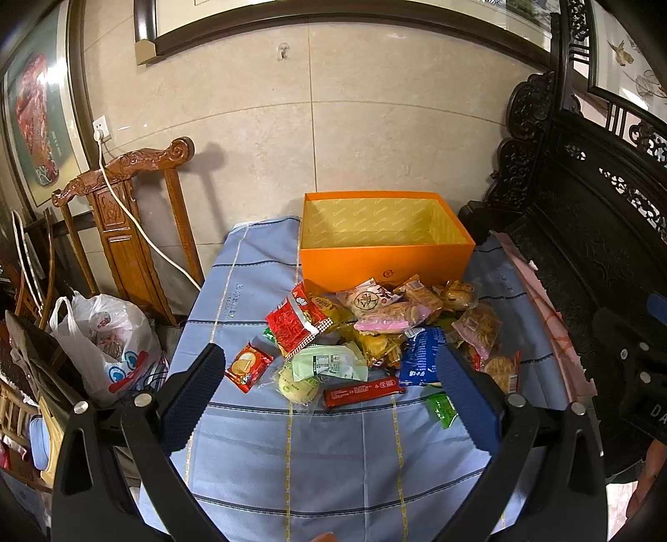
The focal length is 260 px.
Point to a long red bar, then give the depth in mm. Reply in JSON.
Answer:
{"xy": [364, 391], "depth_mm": 353}

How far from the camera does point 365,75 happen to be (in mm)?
422

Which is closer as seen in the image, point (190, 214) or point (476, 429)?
point (476, 429)

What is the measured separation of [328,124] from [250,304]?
42.5 cm

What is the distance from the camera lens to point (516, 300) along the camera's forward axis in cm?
47.0

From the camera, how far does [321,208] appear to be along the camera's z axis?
59.9cm

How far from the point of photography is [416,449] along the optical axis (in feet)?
0.959

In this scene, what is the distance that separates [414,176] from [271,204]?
38.0cm

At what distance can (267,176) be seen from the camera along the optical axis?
23.66 inches

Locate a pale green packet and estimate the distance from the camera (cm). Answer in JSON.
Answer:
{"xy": [329, 362], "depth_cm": 34.5}

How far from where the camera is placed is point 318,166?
58.3 cm

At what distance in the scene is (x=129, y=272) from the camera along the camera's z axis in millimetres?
606

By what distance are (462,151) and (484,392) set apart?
64.4 centimetres

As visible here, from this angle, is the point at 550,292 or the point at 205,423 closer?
the point at 205,423

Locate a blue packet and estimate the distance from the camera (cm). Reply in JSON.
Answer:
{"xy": [421, 355], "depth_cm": 34.2}

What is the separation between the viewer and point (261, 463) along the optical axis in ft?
0.925

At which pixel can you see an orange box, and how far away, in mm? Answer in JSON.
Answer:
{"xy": [383, 259], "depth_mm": 445}

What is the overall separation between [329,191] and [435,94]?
0.365 m

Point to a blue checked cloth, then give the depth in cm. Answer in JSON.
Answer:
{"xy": [333, 459], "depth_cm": 29.1}

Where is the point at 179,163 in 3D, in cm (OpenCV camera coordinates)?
(-31.5, -23.3, 43.2)

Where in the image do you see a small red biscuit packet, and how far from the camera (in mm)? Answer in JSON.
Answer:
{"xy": [249, 366], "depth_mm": 373}

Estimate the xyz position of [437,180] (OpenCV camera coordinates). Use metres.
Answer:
(0.277, -0.248, 0.595)

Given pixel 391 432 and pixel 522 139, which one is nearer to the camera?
pixel 391 432
